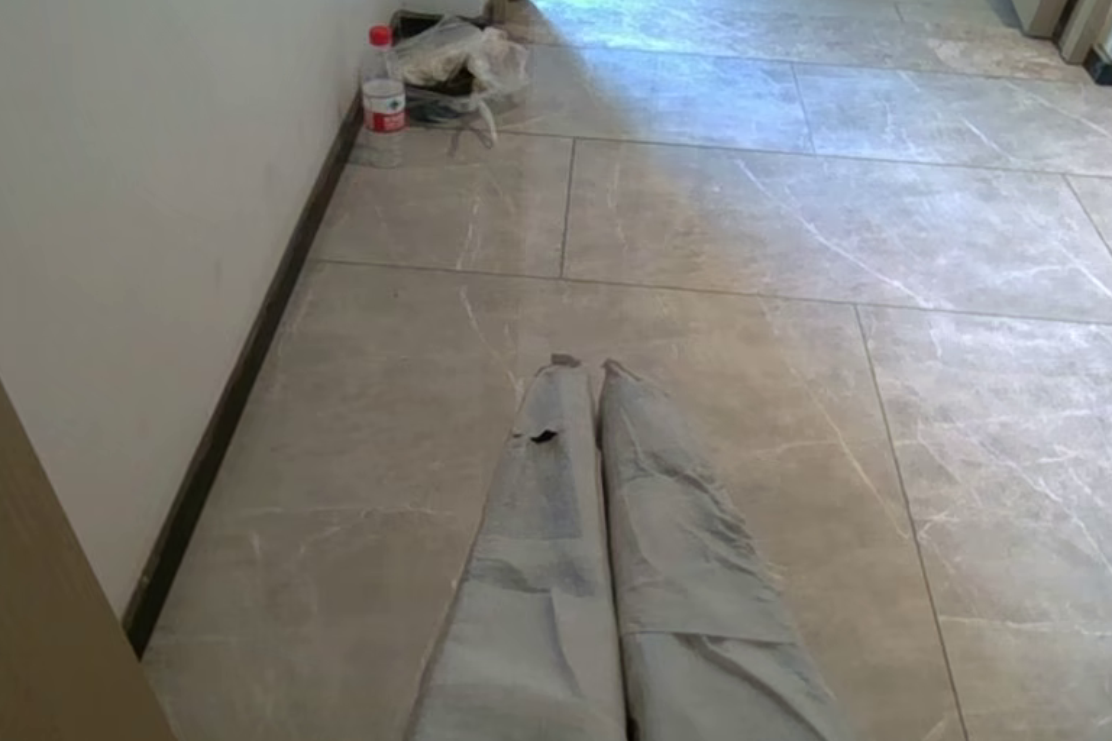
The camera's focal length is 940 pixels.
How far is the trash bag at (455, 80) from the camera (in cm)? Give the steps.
Actual size ≈ 16.6 cm
Endpoints: (440, 123), (475, 27)
Size in pixels = √((475 − 440)² + (123 − 27)²) = 102 px
Depth = focal length × actual size ÷ size in pixels = 940 × 16.6 ÷ 102 = 153.0 cm
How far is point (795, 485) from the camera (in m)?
1.042
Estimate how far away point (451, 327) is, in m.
1.224
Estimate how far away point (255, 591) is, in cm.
93.3
